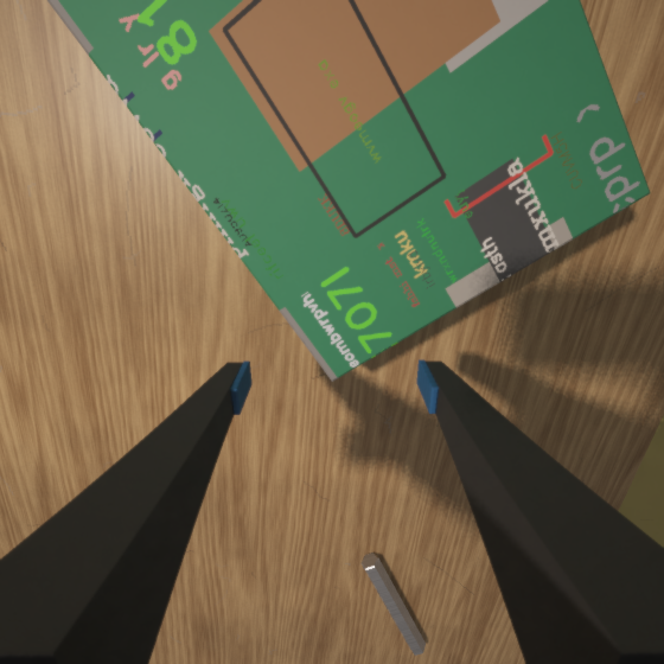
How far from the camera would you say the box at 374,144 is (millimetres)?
Approx. 97 millimetres.

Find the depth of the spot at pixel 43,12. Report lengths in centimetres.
Approx. 11.3 centimetres.

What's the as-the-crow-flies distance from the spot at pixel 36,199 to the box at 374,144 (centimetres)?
Approx. 12.0 centimetres.

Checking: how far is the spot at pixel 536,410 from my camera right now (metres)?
Approx. 0.157 metres.

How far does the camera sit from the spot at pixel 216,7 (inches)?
Approx. 3.4 inches.

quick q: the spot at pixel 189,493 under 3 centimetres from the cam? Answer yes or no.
No.

